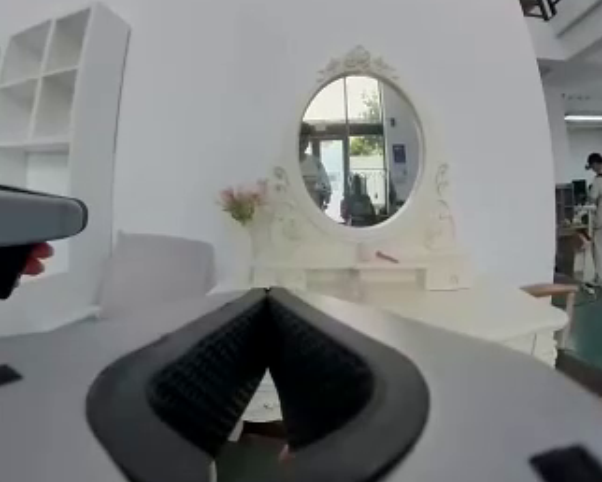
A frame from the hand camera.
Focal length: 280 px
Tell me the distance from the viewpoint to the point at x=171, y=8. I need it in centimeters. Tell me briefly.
Looking through the camera, the point at x=171, y=8 is about 93.4 cm away.
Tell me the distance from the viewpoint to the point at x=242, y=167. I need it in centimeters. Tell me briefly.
Looking through the camera, the point at x=242, y=167 is about 103.2 cm away.
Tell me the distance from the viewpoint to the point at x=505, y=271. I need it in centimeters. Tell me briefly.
Looking through the camera, the point at x=505, y=271 is about 102.5 cm away.
